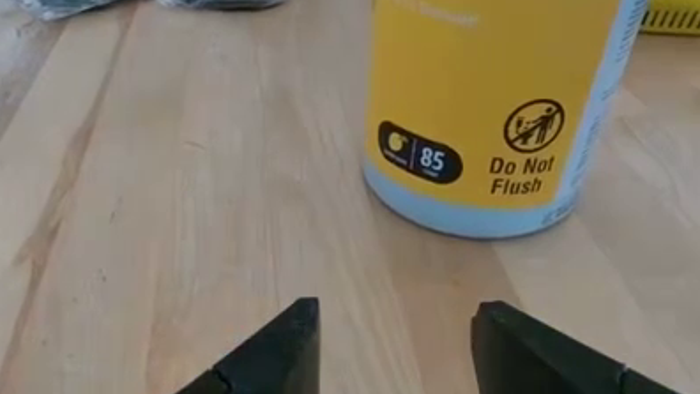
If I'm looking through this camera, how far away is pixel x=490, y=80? Roughly 21.0 centimeters
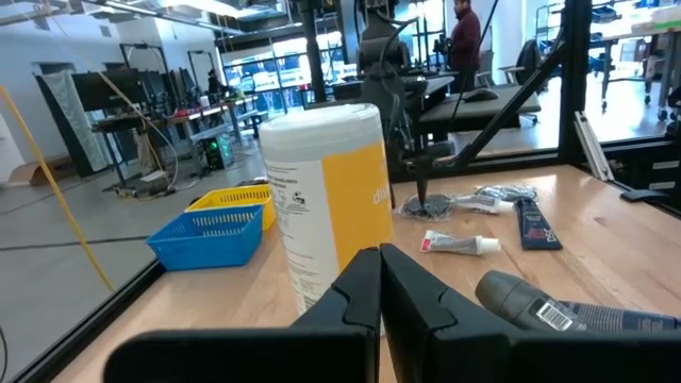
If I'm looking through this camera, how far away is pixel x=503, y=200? Roughly 57.1 centimeters
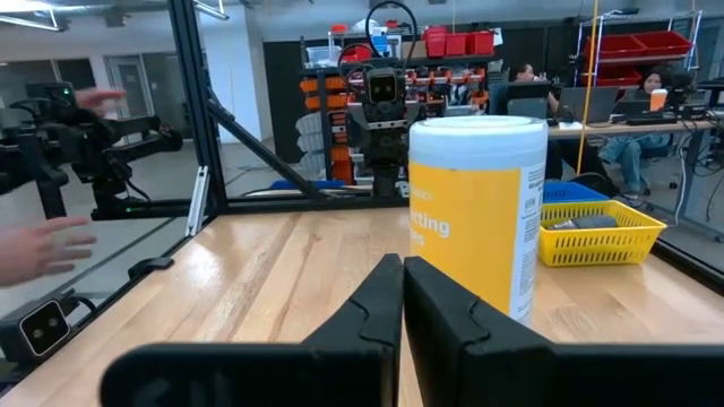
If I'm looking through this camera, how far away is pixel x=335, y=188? Roughly 85.6 centimeters
